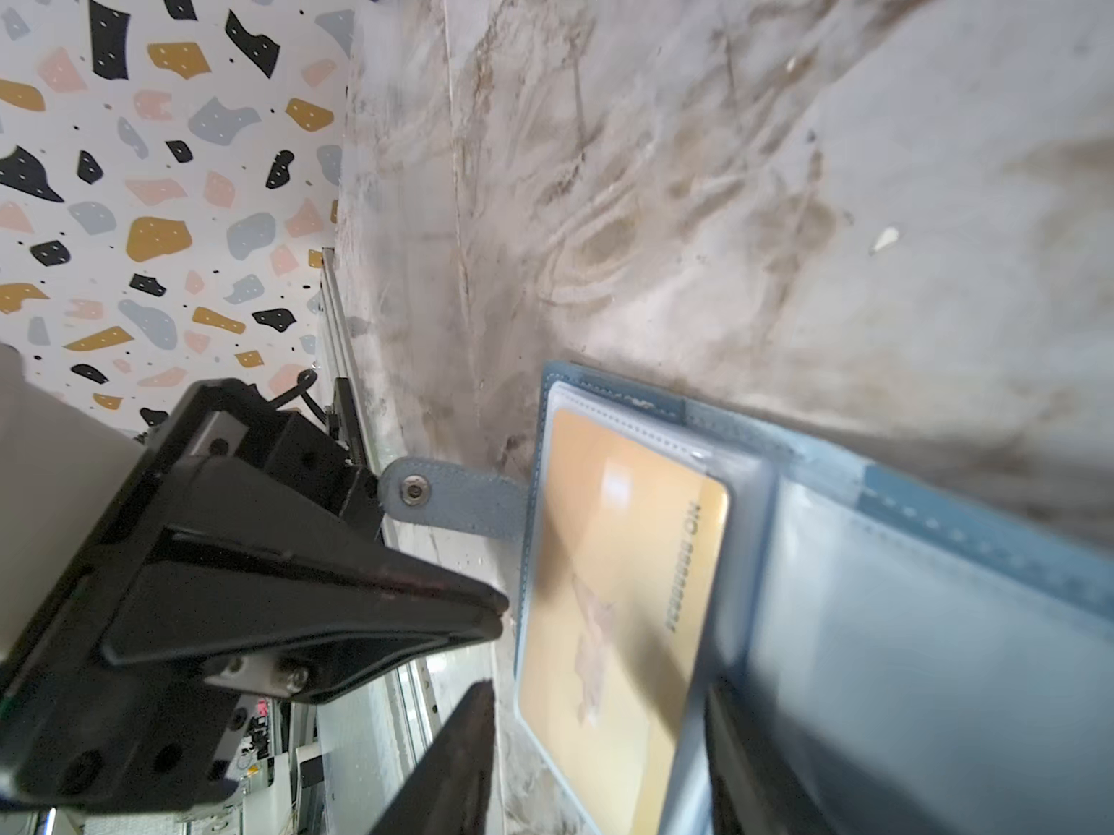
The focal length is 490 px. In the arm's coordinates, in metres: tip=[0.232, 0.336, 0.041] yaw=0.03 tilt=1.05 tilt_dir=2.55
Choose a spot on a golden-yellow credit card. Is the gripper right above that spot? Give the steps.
Golden-yellow credit card: at (632, 525)
Going straight down, the gripper lands at: (637, 691)
Offset right in the picture ≈ 0.000 m
Offset up in the picture ≈ 0.031 m
Picture right, in the arm's axes = (cos(yaw), sin(yaw)) = (cos(0.03), sin(0.03)) = (1.000, 0.030)
Picture up, in the arm's axes = (-sin(yaw), cos(yaw)) = (-0.030, 1.000)
Move = offset right * picture right + offset up * picture up = 0.000 * (1.000, 0.030) + 0.031 * (-0.030, 1.000) = (-0.001, 0.031) m
Goal = tip + move = (0.232, 0.336) + (-0.001, 0.031) = (0.231, 0.367) m
Distance to move = sqrt((-0.001)^2 + 0.031^2) = 0.031 m
Lined up (within 0.02 m)? 0.031 >= 0.02, so no
